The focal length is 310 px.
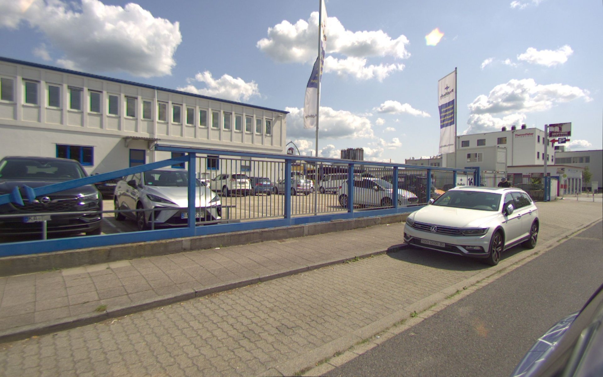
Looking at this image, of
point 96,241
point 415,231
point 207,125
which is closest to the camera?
point 96,241

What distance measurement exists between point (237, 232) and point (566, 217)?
15861mm

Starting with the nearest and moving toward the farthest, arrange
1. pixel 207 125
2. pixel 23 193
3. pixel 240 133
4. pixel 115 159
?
pixel 23 193
pixel 115 159
pixel 207 125
pixel 240 133

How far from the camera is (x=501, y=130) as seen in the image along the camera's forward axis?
73984mm

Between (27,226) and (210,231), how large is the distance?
296cm

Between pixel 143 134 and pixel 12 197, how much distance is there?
19.7 meters

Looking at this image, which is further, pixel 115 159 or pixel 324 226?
pixel 115 159

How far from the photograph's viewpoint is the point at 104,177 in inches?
207

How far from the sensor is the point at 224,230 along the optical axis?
264 inches

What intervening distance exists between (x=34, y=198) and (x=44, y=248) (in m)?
0.75

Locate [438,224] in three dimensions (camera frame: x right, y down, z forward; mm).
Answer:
(2725, 737, 6021)

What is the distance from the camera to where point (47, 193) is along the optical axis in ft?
15.6

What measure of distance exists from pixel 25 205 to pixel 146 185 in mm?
2267

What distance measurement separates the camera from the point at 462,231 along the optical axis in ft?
19.9

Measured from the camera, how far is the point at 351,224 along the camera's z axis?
9.03 meters

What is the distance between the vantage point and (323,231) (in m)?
8.24

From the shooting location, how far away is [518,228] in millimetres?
7005

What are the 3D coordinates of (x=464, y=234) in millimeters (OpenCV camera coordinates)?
(3209, 916, 5993)

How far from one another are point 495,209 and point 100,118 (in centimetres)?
2308

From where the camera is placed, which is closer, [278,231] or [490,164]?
[278,231]

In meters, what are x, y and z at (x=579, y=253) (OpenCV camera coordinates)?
(6.33, 1.48, 7.00)

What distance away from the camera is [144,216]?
6.80 m
